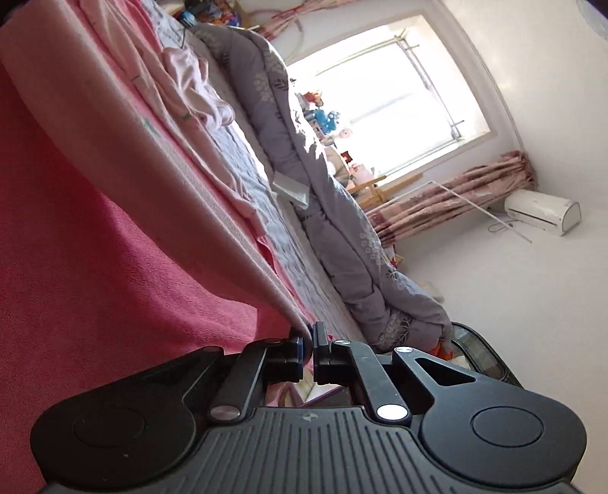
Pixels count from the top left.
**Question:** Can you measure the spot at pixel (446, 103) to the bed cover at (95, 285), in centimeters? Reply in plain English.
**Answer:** From the spot at pixel (446, 103) to the bed cover at (95, 285) it is 367.3 cm.

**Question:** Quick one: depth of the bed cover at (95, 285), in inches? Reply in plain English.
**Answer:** The depth of the bed cover at (95, 285) is 5.3 in.

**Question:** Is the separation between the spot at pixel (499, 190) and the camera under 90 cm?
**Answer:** no

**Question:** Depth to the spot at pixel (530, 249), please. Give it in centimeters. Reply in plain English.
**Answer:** The range from the camera to the spot at pixel (530, 249) is 170.5 cm.

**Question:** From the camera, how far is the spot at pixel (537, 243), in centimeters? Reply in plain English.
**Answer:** From where the picture was taken, the spot at pixel (537, 243) is about 170.5 cm away.

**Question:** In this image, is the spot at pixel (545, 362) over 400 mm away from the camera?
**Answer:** yes

